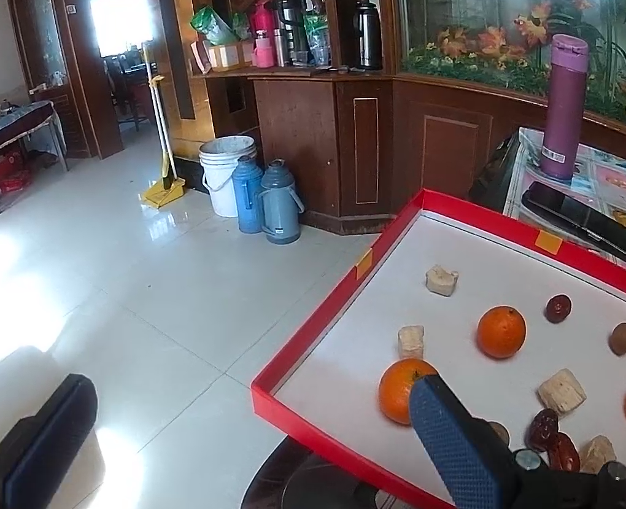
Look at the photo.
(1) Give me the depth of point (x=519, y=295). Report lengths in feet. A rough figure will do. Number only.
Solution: 1
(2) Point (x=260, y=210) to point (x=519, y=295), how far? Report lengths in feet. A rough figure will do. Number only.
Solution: 5
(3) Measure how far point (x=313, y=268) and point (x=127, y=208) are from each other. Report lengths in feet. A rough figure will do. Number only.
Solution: 4
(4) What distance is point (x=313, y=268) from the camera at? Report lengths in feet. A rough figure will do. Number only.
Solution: 5
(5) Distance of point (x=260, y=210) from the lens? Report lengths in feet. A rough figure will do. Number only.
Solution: 6
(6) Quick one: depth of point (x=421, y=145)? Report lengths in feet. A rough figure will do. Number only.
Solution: 5
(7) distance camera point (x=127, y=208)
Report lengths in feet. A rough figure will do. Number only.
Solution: 7
